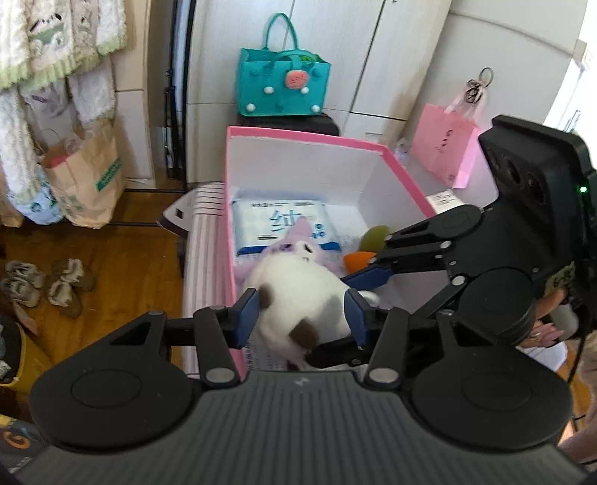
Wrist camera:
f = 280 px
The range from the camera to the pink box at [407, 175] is 30 centimetres.
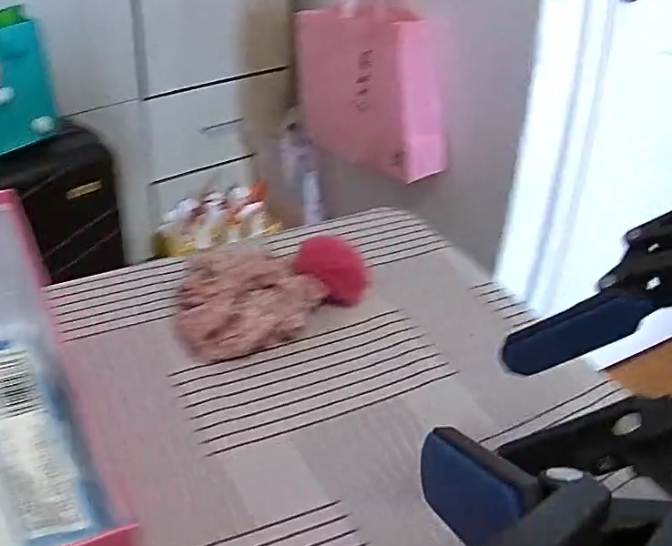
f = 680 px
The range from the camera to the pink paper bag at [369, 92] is 111 centimetres.
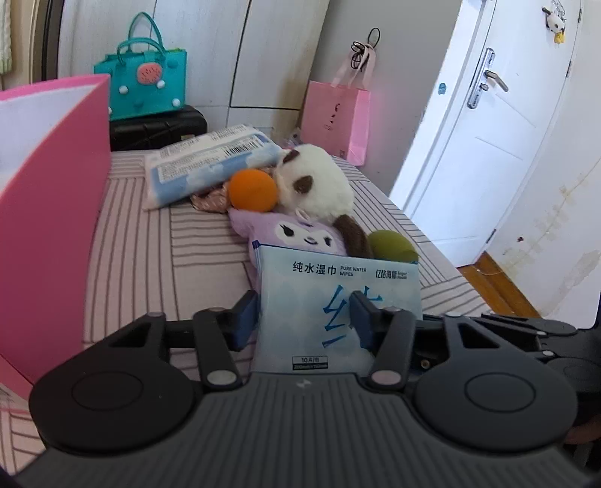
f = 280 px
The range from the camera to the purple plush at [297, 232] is 20 centimetres.
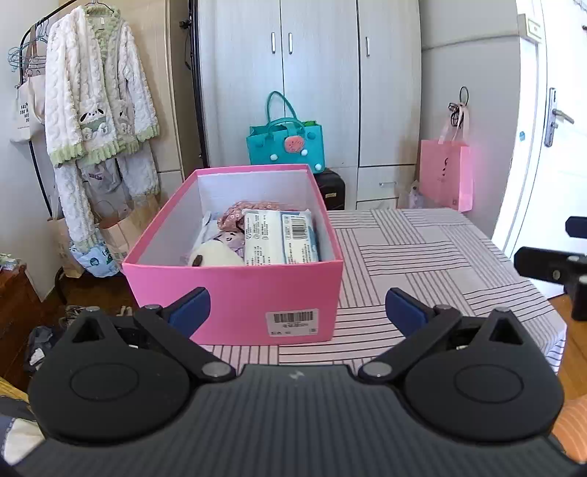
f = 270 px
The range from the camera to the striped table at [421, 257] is 41 centimetres.
